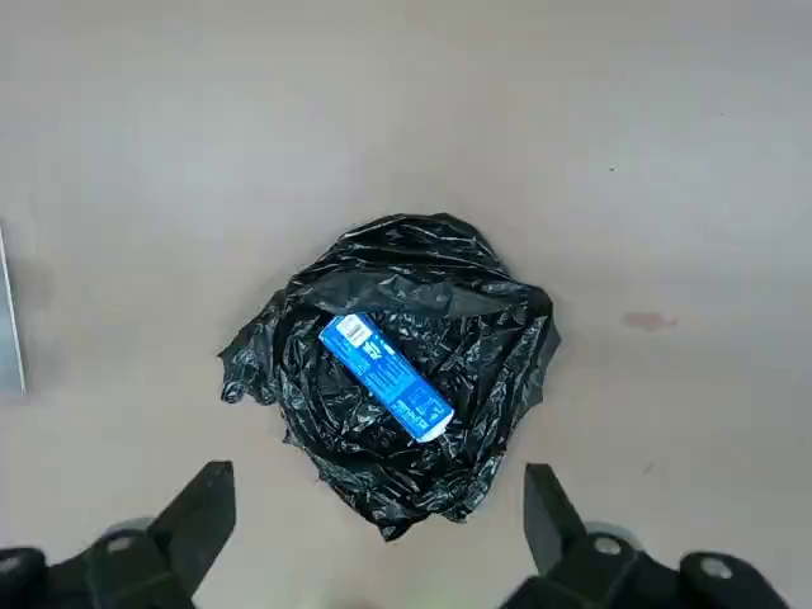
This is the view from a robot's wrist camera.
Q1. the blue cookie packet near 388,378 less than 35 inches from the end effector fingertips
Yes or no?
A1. yes

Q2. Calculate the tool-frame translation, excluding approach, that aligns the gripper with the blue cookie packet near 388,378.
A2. 0.8 inches left; 3.1 inches down

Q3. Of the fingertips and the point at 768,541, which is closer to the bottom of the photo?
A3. the point at 768,541

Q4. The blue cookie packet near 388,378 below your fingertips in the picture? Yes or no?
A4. no

